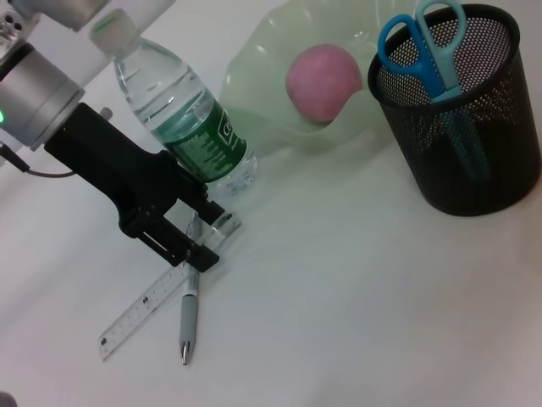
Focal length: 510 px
1. How far from the camera would you say point column 41, row 282 is?
54 cm.
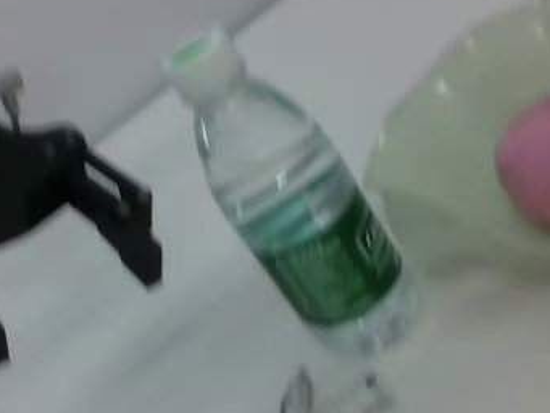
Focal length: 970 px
2. How far from the camera would you say point column 257, row 108 is?
42 cm.
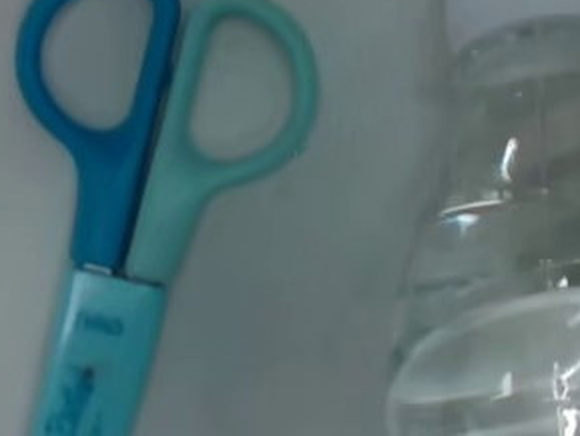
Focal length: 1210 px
3. How far from the camera would you say point column 123, row 91 is?
22 cm.
